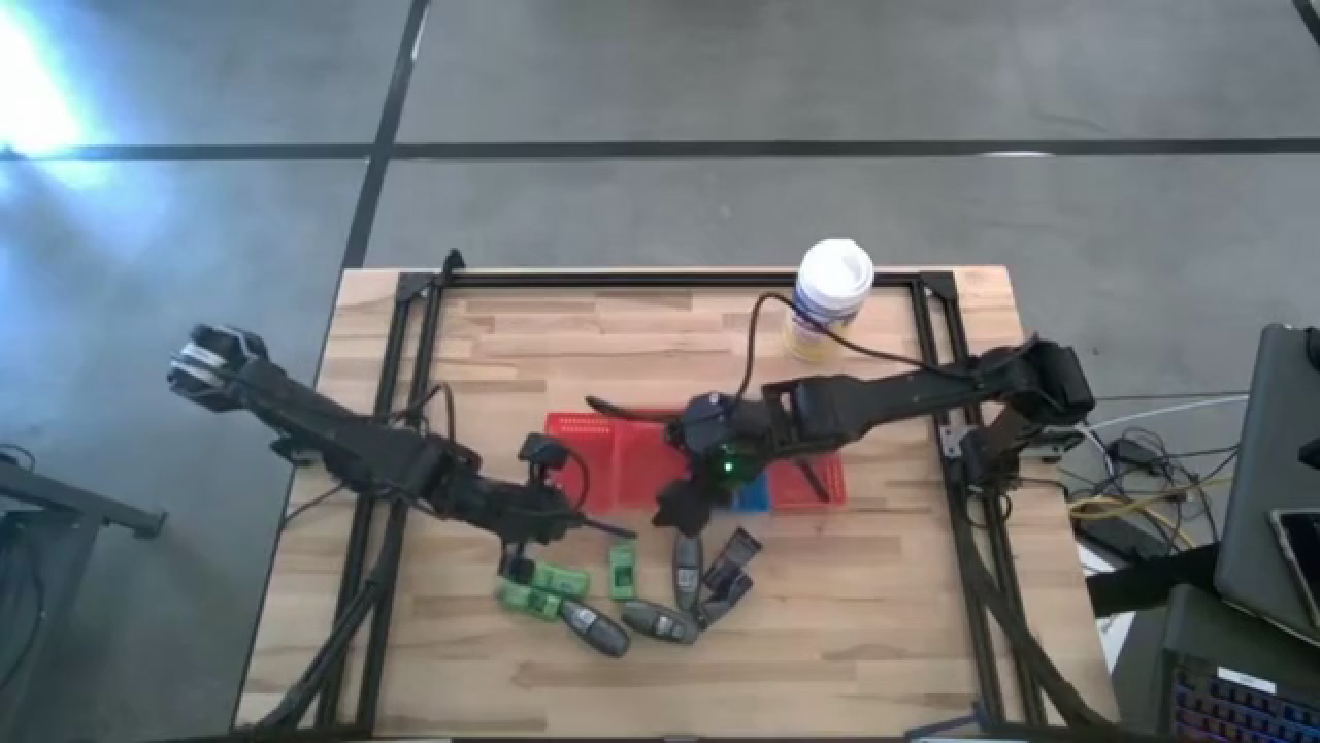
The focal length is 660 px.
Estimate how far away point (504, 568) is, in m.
0.81
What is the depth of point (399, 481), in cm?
70.1
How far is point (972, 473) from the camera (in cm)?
91.6
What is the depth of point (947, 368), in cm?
65.9
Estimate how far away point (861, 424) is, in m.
0.66
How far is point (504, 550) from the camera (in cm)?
82.7
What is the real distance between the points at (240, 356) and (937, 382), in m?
0.75
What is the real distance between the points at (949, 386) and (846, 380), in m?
0.10
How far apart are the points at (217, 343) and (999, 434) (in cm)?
92.7
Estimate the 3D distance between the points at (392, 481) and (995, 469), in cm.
75.8
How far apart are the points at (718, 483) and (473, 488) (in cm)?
27.0
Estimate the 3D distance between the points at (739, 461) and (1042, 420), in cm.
31.1
